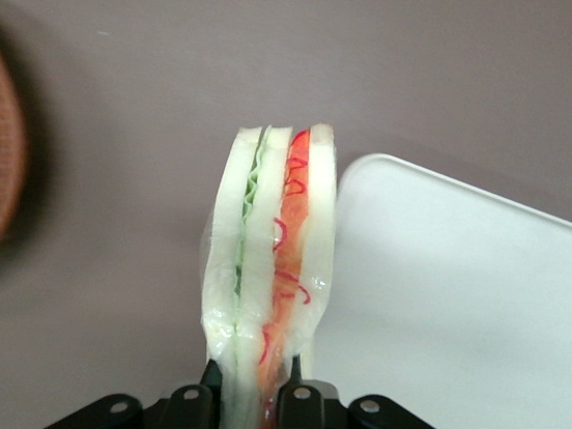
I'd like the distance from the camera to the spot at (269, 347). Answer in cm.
Its depth is about 13.1 cm.
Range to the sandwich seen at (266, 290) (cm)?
14.1 cm from the camera.
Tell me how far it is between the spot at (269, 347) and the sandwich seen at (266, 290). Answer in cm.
Estimated: 2.0 cm.
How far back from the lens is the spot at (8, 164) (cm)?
It's roughly 31.5 cm from the lens.
